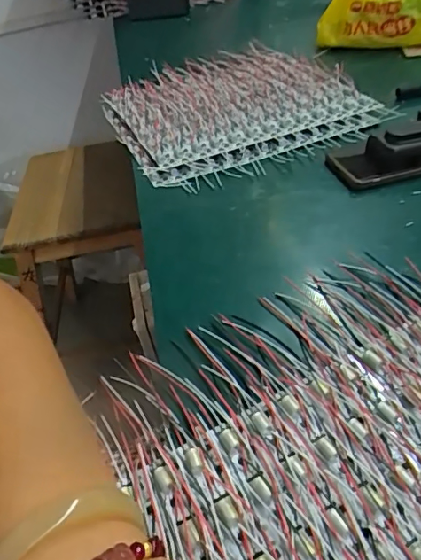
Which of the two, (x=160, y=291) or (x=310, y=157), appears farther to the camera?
(x=310, y=157)

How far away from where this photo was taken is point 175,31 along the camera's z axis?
1071 millimetres

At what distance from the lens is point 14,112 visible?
4.574ft

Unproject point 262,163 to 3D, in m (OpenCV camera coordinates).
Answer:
(0.059, -0.132, 0.562)

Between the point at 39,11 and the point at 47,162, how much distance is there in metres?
0.392

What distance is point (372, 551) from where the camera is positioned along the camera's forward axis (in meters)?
0.247

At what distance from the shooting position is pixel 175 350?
1.171 feet

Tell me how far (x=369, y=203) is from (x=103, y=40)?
36.59 inches

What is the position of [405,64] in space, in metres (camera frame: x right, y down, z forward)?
(0.282, -0.312, 0.719)

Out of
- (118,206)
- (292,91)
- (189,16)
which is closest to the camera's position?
(292,91)

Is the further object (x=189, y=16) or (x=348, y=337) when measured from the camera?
(x=189, y=16)

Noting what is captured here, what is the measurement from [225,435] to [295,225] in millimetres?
235

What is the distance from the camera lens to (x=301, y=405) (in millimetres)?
312

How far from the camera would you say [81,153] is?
1057 mm

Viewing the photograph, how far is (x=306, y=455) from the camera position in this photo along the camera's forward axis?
0.284m

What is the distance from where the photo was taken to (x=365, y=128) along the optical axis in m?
0.585

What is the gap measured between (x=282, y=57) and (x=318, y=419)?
1.971 feet

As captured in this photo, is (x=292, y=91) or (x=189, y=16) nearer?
(x=292, y=91)

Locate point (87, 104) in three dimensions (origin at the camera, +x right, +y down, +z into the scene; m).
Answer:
(-0.329, -0.469, 1.316)

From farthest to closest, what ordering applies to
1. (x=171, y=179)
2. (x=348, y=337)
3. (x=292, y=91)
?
(x=292, y=91) > (x=171, y=179) > (x=348, y=337)

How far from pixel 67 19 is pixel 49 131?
342 mm

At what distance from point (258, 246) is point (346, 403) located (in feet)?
0.586

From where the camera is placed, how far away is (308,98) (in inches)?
24.79
